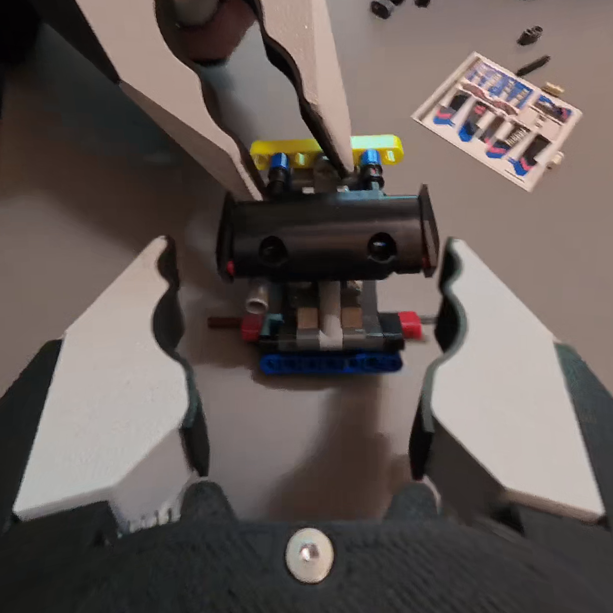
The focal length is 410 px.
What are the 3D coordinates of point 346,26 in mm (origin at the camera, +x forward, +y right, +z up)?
(261, 27, 191)

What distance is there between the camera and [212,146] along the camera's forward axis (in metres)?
0.13

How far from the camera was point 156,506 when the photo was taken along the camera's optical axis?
0.07m

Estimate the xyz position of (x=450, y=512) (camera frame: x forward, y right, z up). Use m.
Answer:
(0.076, 0.025, -0.036)

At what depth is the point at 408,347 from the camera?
0.18 meters

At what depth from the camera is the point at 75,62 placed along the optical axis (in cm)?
22.6

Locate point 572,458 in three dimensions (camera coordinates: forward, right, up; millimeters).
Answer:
(67, 42, -24)

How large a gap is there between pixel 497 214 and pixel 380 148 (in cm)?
10.8

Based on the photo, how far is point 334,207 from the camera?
0.12 m

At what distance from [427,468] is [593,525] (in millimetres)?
25

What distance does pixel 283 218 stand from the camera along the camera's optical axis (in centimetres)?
12.0

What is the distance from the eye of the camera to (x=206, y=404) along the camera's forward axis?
0.552 ft

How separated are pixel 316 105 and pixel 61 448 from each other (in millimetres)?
110

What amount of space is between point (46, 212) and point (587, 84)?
33.6cm

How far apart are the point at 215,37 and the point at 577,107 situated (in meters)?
0.23

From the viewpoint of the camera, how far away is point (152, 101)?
12.5 centimetres

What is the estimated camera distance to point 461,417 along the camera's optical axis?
0.07m
